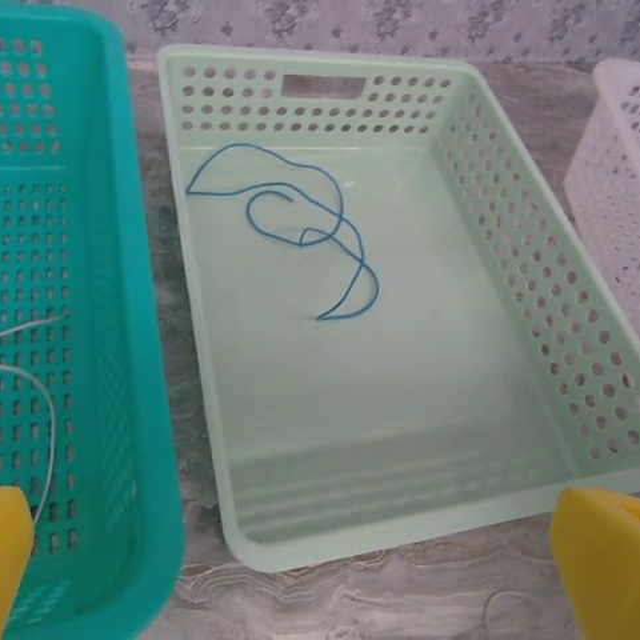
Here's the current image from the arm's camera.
(1) Left or right: which way does the pale green basket @ (496, 386) travel to reach the white basket @ (632, 186) in this shot?
Solution: Right.
(2) Picture-wise, does getting the pale green basket @ (496, 386) to the white basket @ (632, 186) require moving it down or up?
Solution: Up.
